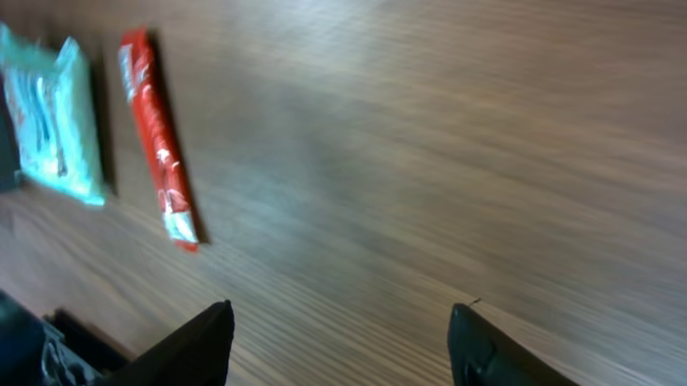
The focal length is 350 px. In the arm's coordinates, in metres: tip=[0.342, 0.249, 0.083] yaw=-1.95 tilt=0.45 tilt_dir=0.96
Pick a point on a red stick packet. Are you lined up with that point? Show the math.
Red stick packet: at (136, 57)
Going straight down, the gripper lands at: (419, 207)
Error right in the image ≈ -0.184 m
Error up in the image ≈ 0.073 m
Image right, in the arm's axes = (cos(yaw), sin(yaw)) = (cos(-1.95), sin(-1.95)) = (-0.370, -0.929)
Image up, in the arm's axes = (-sin(yaw), cos(yaw)) = (0.929, -0.370)
Move = error right × image right + error up × image up = -0.184 × (-0.370, -0.929) + 0.073 × (0.929, -0.370) = (0.136, 0.144) m
Target = tip + move = (0.342, 0.249) + (0.136, 0.144) = (0.478, 0.393) m
Length of the move = √(0.136² + 0.144²) = 0.198 m
Lined up (within 0.02 m)? 0.198 ≥ 0.02, so no
